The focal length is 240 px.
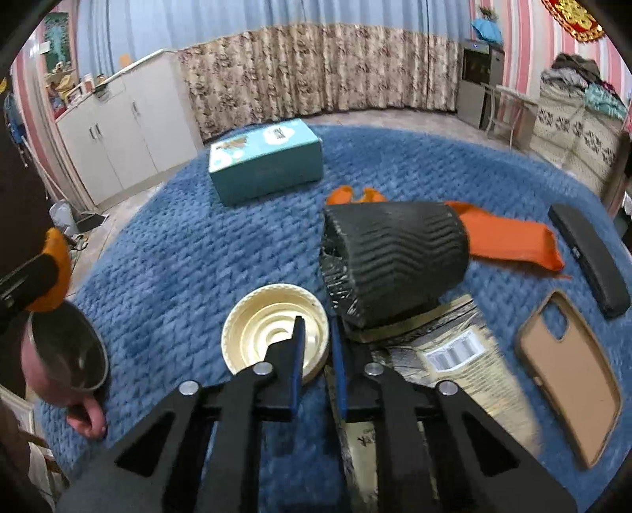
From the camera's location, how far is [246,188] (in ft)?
0.733

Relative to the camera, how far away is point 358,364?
84 mm

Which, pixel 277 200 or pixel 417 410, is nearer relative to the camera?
pixel 417 410

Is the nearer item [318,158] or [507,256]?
[507,256]

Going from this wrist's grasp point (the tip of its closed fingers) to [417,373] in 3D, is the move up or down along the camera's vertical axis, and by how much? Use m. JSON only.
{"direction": "down", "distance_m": 0.026}

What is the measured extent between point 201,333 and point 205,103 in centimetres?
223.8

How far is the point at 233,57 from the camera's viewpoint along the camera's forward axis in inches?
56.41

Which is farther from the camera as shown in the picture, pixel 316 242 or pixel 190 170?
pixel 190 170

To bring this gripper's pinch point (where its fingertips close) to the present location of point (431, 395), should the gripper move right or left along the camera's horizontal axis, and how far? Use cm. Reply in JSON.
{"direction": "right", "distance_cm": 3.7}

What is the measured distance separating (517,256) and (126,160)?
6.466 ft

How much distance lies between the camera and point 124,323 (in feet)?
0.502

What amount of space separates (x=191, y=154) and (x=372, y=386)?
1784 millimetres

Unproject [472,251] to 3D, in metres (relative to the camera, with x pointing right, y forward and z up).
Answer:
(0.126, 0.169, 0.006)

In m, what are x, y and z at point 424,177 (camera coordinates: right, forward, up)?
(0.120, 0.244, 0.092)

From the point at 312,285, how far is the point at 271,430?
10.0cm

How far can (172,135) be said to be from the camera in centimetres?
125.7

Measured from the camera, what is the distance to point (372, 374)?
0.244ft

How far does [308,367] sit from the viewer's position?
0.114 metres

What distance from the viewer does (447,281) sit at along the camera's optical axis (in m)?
0.112

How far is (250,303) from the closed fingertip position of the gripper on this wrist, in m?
0.043

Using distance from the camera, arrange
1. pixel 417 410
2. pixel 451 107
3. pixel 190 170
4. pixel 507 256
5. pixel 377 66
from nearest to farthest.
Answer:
pixel 417 410 → pixel 507 256 → pixel 190 170 → pixel 377 66 → pixel 451 107

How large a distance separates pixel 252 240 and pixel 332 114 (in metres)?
2.378

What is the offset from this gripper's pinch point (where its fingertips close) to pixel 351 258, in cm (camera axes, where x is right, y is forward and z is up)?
(1.3, -3.2, 3.7)

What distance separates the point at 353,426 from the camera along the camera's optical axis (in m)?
0.097

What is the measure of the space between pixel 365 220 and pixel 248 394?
0.274 ft

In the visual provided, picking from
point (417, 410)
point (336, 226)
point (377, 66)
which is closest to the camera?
point (417, 410)

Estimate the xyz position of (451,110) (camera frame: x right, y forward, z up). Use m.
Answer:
(1.650, 2.244, 1.826)
